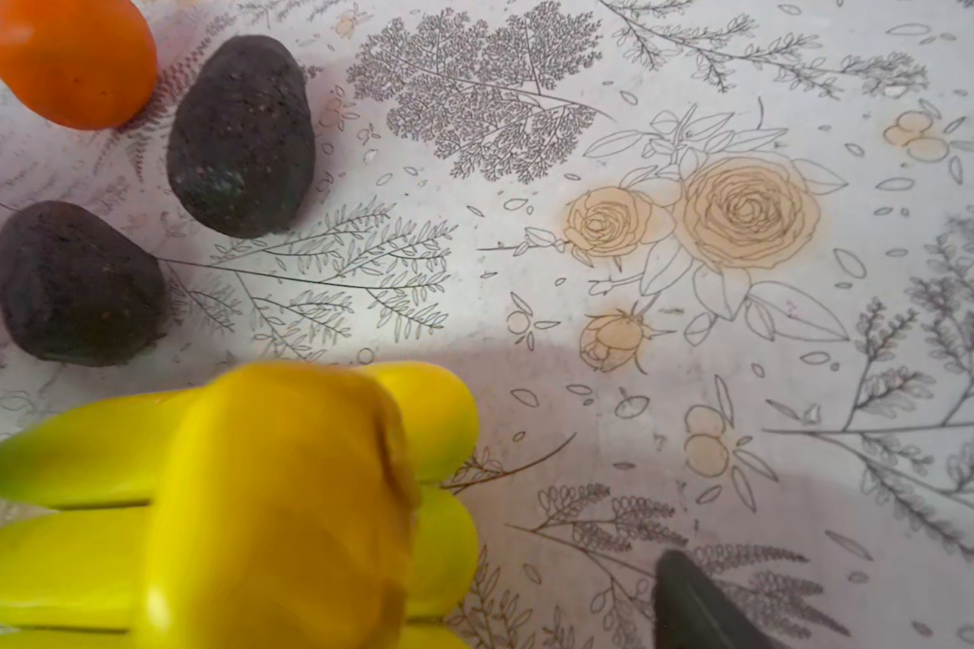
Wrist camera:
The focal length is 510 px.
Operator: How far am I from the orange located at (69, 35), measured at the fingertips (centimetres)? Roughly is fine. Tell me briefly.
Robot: Straight-line range from the fingertips to the orange located at (69, 35): 30 centimetres.
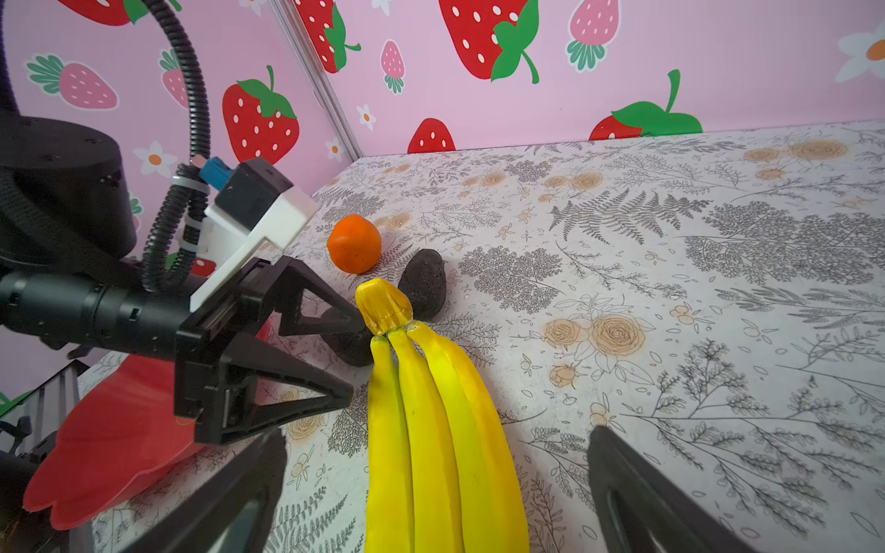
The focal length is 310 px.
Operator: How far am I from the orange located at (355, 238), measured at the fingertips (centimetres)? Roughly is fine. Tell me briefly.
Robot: Straight-line range from the fingertips to the orange located at (355, 238): 34 centimetres.
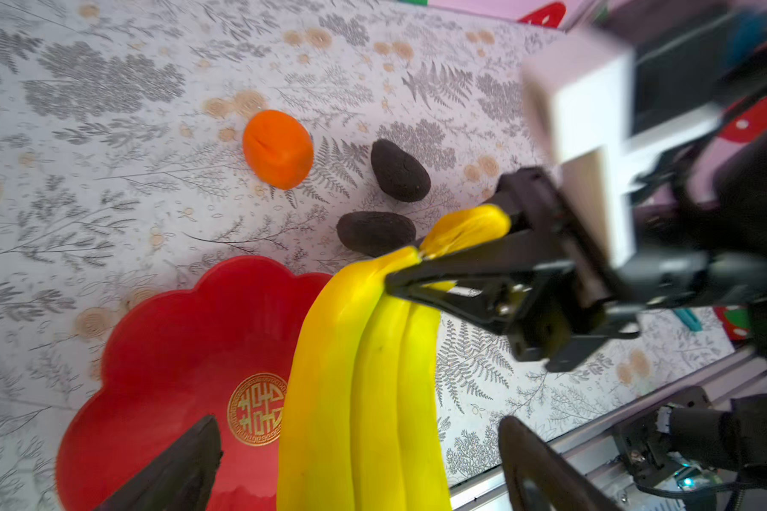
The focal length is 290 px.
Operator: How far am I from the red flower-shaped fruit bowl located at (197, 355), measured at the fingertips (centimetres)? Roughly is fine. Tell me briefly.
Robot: Straight-line range from the fingertips to the red flower-shaped fruit bowl located at (197, 355): 20 centimetres.
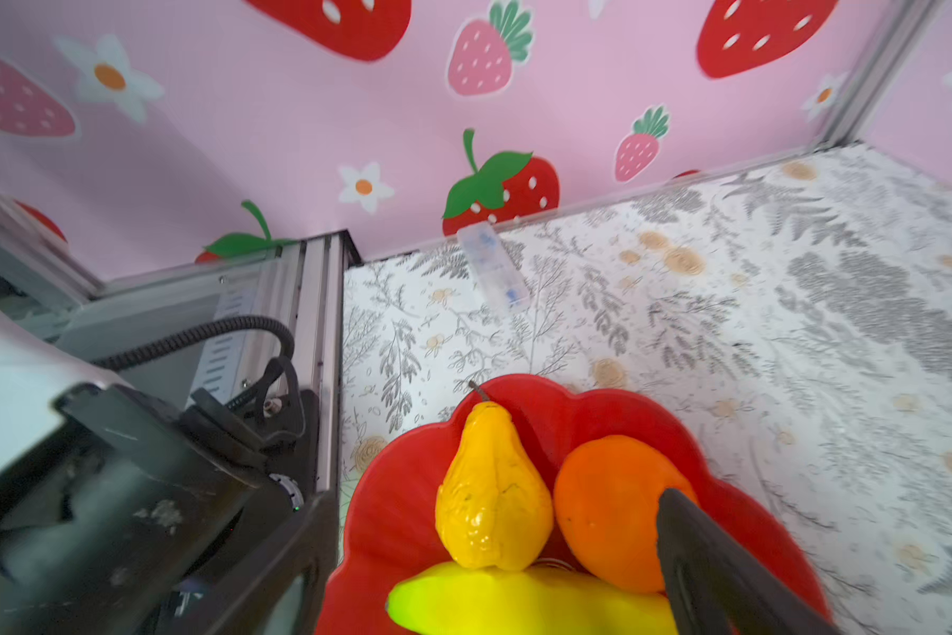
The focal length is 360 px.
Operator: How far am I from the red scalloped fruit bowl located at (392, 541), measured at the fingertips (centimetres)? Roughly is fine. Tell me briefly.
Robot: Straight-line range from the fingertips to the red scalloped fruit bowl located at (392, 541): 16 centimetres.
